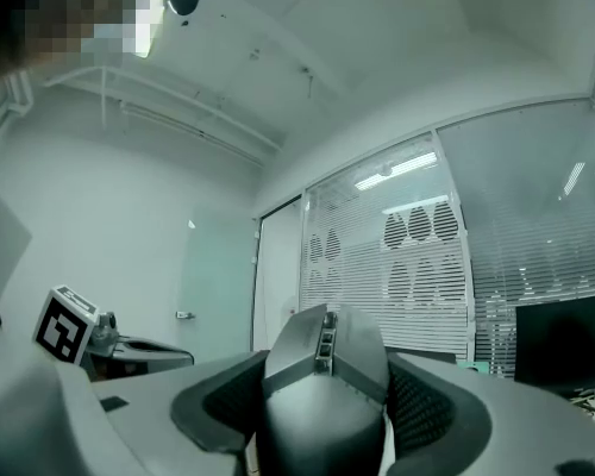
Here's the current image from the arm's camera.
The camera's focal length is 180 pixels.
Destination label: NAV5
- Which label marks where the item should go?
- The item should go to the place labelled NAV5.
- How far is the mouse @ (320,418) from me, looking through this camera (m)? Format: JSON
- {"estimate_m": 0.05}
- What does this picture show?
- A wide-angle view of a pale room with a grey computer mouse close up between the gripper's fingers, and a glass partition with striped blinds behind it.
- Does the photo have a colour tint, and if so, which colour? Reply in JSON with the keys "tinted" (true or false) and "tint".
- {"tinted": true, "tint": "green"}
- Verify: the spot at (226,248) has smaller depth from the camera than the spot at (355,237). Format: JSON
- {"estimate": false}
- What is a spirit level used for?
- A spirit level is used to check whether a surface is perfectly horizontal or vertical.
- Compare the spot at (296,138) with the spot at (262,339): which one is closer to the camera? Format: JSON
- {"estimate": "spot at (262,339)"}
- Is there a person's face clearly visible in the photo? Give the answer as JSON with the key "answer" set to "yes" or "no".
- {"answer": "no"}
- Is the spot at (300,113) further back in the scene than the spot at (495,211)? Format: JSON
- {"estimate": true}
